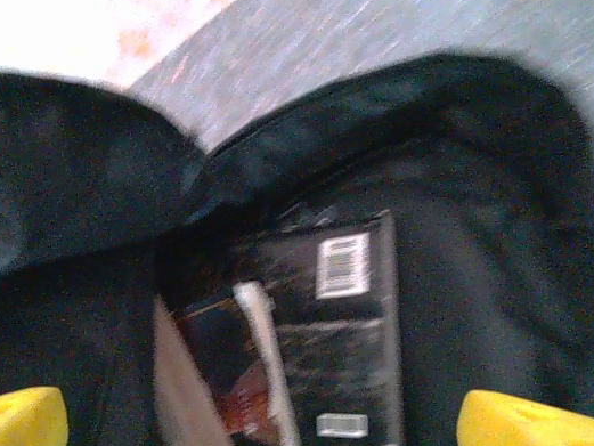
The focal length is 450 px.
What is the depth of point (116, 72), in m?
0.662
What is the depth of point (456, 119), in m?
0.245
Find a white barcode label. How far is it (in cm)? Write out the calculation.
Pixel: (344, 265)
Edges: (343, 236), (343, 297)
Apparent span = 297 - 236 = 61 px
Physical span ≈ 3.9 cm
Distance = focal length × physical span / apparent span = 450 × 3.9 / 61 = 28.8 cm
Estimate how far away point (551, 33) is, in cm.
27.6
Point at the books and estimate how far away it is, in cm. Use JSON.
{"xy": [348, 350], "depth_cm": 25.2}
